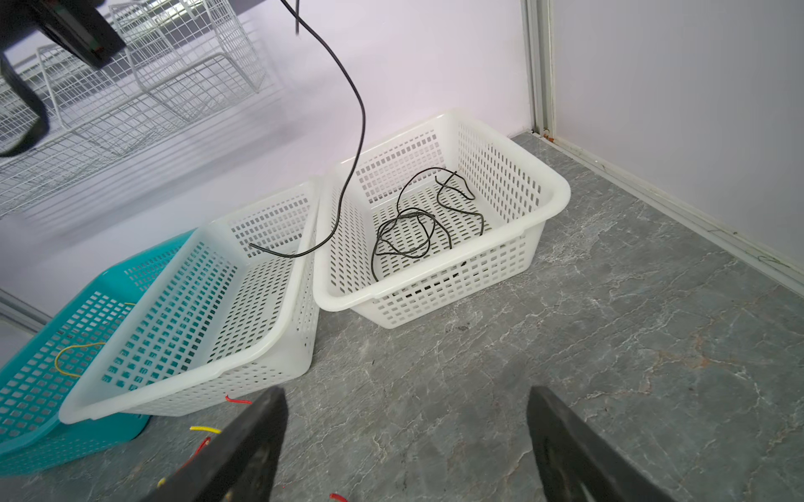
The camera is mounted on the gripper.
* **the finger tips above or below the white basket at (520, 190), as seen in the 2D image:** below
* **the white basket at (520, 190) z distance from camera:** 33.0 centimeters
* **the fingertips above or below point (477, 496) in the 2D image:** above
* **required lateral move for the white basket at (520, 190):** right
